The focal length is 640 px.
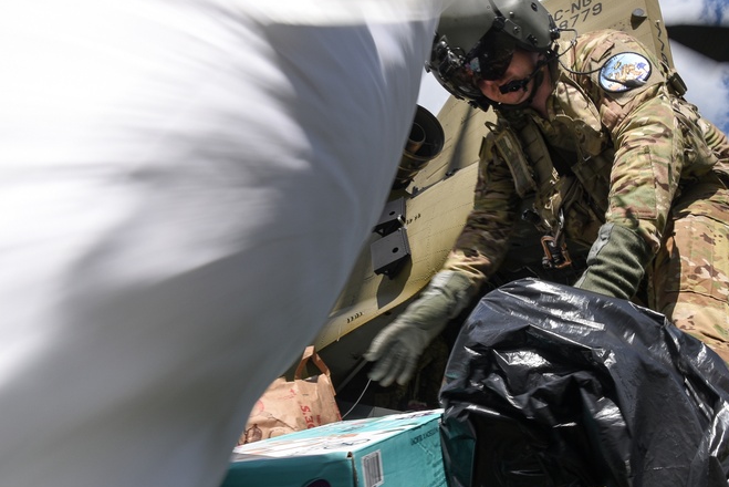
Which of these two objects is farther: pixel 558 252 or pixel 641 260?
pixel 558 252

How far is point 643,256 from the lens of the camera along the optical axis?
4.79 feet

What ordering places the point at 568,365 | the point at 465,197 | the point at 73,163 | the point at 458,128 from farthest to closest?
1. the point at 458,128
2. the point at 465,197
3. the point at 568,365
4. the point at 73,163

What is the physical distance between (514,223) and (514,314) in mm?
1211

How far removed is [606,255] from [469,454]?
0.56m

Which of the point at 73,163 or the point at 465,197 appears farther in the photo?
the point at 465,197

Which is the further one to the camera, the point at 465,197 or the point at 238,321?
the point at 465,197

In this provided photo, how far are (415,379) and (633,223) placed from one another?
7.25 feet

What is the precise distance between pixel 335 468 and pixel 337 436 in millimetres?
313

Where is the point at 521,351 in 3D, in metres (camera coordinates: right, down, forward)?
(0.29, 0.20, 1.16)

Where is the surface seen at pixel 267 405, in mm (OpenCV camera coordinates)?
(-320, 541, 2157)

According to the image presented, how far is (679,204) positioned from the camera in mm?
1942

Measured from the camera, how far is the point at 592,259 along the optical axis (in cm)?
145

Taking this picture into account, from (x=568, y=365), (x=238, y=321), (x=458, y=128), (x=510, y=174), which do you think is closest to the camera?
(x=238, y=321)

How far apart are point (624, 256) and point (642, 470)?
572 millimetres

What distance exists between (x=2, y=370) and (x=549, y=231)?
2.13m

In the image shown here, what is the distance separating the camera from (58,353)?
1.09 feet

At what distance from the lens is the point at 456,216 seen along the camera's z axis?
302 centimetres

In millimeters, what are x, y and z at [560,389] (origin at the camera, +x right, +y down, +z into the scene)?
(347, 258, 1096)

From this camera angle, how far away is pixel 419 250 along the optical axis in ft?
10.5

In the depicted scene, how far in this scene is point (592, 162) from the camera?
2.04 m

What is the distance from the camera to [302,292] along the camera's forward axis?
49 cm

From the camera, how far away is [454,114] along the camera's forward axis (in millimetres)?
3769
